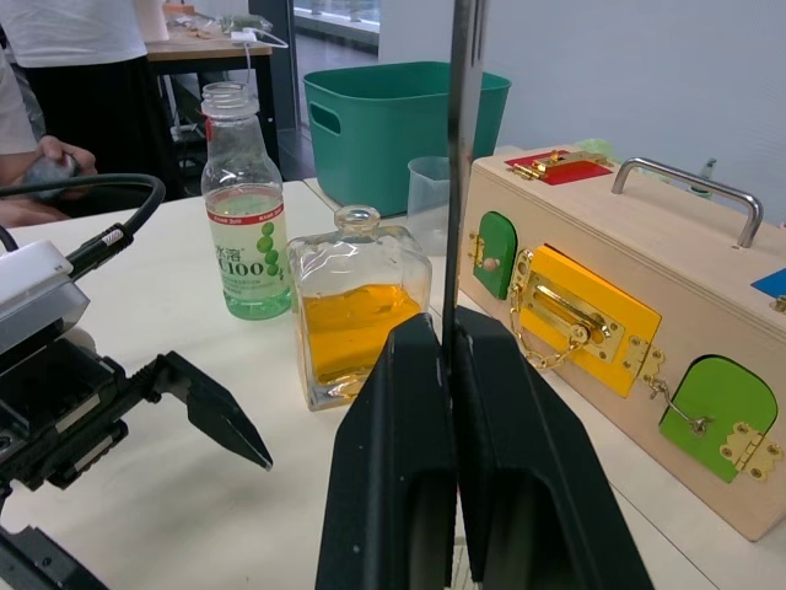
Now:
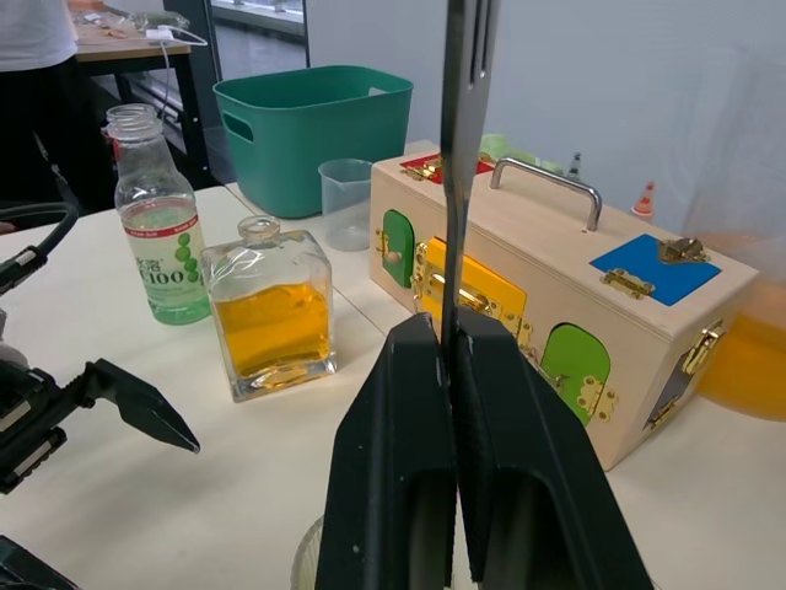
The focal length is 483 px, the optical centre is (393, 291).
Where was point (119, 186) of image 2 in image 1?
[207, 168]
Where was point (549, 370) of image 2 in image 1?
[686, 409]
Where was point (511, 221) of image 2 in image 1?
[643, 230]
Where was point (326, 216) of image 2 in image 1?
[410, 217]
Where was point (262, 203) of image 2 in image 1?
[342, 200]
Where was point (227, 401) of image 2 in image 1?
[302, 408]
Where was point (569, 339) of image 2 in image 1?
[717, 375]
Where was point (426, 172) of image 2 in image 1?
[536, 172]
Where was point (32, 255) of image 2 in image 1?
[120, 234]
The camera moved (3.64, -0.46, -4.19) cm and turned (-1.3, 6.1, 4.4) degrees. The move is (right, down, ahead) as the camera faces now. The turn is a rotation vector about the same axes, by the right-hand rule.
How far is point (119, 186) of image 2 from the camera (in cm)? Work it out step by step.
Same point in image 1: (207, 168)
Lens distortion: small
Without the rotation = (207, 168) rotated by (1.3, -6.1, -4.4) degrees = (134, 167)
Parallax in y = 167 - 186 = -19 px
Pixels from centre = 167 - 291 = -124 px
Depth = (focal length * move down - pixels from centre * move ahead) / parallax = (483 * (-0.46) - (-124) * (-4.19)) / (-19) = (-222.18 - 519.56) / (-19) = -741.74 / (-19) = 39.0 cm
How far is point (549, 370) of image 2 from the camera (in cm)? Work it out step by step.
Same point in image 1: (686, 409)
Lens distortion: small
Without the rotation = (686, 409) rotated by (1.3, -6.1, -4.4) degrees = (626, 372)
Parallax in x = 626 - 549 = 77 px
Pixels from centre = 626 - 393 = 233 px
Depth = (focal length * move right - pixels from centre * move ahead) / parallax = (483 * 3.64 - 233 * (-4.19)) / 77 = (1758.12 - (-976.27)) / 77 = 2734.39 / 77 = 35.5 cm
